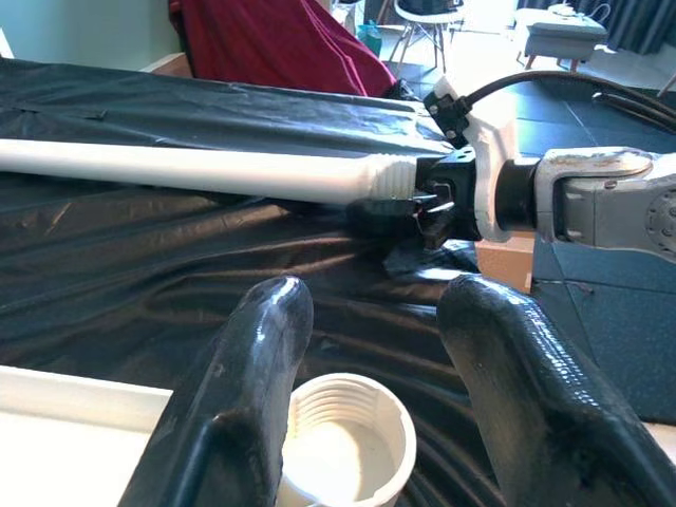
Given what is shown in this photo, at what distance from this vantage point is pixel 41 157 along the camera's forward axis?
14.22 inches

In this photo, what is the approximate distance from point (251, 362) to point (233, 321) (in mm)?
13

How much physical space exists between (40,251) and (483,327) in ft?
1.07

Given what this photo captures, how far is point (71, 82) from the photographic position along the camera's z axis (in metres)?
0.54

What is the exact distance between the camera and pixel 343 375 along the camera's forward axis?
203mm

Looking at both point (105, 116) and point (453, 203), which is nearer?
point (453, 203)

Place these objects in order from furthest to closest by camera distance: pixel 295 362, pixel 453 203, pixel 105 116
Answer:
pixel 105 116 > pixel 453 203 > pixel 295 362

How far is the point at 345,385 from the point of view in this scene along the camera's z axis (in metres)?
0.20

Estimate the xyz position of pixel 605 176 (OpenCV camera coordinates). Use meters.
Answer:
(0.154, -0.045, 0.255)

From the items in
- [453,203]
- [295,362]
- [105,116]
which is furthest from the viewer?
[105,116]

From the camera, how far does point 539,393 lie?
62 millimetres

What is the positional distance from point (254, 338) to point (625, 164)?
0.26 m

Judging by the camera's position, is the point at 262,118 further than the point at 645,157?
Yes

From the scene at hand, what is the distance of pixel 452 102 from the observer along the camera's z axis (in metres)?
0.29

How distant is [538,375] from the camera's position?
6.3cm

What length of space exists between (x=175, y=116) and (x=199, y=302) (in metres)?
0.30

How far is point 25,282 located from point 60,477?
148mm

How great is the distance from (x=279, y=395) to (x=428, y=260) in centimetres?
25.0

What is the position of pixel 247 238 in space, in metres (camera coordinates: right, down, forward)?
(-0.077, -0.010, 0.328)

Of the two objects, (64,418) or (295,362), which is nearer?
(295,362)

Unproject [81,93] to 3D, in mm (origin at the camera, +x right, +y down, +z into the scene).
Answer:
(-331, -196, 523)

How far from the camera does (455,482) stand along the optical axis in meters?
0.19

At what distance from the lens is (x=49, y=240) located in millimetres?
308
